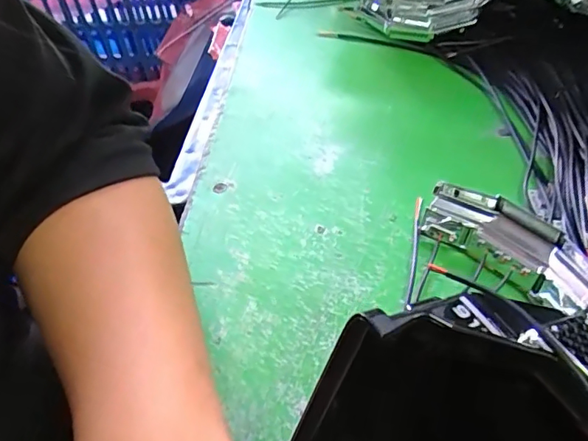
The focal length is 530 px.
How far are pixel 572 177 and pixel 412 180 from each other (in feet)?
0.310

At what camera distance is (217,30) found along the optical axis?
0.671 metres

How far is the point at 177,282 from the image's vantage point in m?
0.239

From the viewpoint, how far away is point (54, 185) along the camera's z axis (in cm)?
23.4

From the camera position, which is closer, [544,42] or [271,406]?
[271,406]

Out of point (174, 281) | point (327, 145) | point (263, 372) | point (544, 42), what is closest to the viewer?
point (174, 281)

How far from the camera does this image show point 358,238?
1.040 feet

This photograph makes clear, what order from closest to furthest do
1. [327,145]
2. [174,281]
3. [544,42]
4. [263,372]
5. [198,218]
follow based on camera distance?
[174,281] → [263,372] → [198,218] → [327,145] → [544,42]

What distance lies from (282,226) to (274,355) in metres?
0.088

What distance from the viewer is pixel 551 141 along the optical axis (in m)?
0.351

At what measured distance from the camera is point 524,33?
417 mm

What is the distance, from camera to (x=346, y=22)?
493 mm

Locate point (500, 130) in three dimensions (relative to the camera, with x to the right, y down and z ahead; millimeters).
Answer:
(146, -64, 372)

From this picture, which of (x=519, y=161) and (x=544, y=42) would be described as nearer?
(x=519, y=161)

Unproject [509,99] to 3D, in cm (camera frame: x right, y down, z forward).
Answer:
(16.0, -9.0, 39.1)

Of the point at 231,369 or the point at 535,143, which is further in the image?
the point at 535,143

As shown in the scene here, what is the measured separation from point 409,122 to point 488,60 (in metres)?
0.109

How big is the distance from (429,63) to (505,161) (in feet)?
0.429

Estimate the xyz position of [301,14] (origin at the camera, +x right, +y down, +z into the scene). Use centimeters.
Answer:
(0.7, -20.5, 52.6)

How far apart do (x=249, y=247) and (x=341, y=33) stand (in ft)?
0.834

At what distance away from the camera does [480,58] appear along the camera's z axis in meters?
0.424

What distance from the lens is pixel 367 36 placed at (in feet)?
1.551

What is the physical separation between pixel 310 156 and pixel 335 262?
0.096 meters
